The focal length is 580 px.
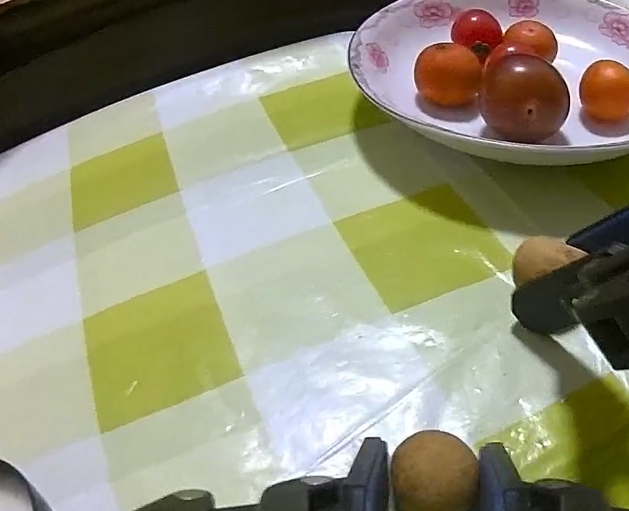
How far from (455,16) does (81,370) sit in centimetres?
28.4

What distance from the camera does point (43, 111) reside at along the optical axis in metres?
0.325

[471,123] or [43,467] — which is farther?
[471,123]

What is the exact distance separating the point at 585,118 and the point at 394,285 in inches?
5.54

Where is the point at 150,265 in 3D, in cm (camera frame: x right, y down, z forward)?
(-7.0, 0.3, 23.8)

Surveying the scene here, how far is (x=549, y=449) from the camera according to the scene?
0.158 metres

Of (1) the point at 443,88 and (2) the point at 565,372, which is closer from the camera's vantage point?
(2) the point at 565,372

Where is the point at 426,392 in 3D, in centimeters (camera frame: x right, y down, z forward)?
(3.6, 4.4, 17.9)

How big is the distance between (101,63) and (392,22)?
175 mm

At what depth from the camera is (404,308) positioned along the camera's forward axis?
0.674 ft

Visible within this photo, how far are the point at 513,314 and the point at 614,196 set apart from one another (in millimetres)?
86

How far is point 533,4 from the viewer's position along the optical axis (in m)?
0.321

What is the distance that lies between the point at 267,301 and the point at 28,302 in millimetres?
113

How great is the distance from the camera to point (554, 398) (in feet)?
0.558

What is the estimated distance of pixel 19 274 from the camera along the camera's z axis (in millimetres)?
247

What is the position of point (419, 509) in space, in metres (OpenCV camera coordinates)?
(0.025, 0.064, 0.134)

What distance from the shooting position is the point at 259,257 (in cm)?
23.4

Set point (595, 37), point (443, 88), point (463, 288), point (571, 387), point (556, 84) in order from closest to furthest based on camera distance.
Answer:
point (571, 387), point (463, 288), point (556, 84), point (443, 88), point (595, 37)

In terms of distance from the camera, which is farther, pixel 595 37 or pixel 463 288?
pixel 595 37

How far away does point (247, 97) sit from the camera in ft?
1.045

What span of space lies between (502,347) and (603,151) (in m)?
0.091

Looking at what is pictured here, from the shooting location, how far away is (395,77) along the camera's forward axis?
0.295 m

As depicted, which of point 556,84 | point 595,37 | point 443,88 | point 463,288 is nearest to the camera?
point 463,288
